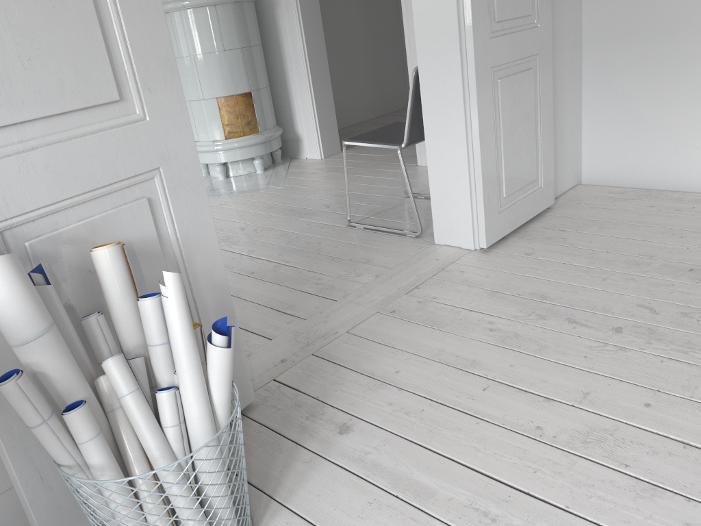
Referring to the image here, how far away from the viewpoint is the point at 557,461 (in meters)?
1.44

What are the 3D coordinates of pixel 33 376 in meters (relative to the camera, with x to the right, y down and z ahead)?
(-0.59, 0.22, 1.14)

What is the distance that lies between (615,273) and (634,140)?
3.94ft

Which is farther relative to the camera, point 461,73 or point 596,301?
point 461,73

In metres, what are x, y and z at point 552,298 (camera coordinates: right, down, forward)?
(0.73, 0.14, 2.20)

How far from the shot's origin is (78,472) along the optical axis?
1.15 meters

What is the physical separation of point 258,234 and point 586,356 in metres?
2.02

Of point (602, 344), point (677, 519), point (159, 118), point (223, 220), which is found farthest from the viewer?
point (223, 220)

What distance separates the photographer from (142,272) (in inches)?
57.0

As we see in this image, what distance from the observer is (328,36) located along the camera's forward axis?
19.5 ft

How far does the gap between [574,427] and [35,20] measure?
1529 millimetres

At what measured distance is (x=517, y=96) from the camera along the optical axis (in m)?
2.66

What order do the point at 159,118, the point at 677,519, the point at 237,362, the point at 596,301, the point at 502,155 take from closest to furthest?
the point at 677,519
the point at 159,118
the point at 237,362
the point at 596,301
the point at 502,155

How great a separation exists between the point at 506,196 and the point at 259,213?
1.65m

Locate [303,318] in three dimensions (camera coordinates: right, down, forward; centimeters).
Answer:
(-18, 22, 234)

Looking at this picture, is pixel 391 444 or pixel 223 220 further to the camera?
pixel 223 220

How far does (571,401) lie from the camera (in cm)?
165

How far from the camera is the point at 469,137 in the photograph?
8.35ft

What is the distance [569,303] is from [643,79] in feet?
5.10

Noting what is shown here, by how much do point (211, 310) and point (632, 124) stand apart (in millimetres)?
2537

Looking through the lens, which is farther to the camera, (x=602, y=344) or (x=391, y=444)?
(x=602, y=344)

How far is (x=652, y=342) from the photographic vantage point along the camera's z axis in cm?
185

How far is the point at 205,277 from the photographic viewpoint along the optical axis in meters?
1.61
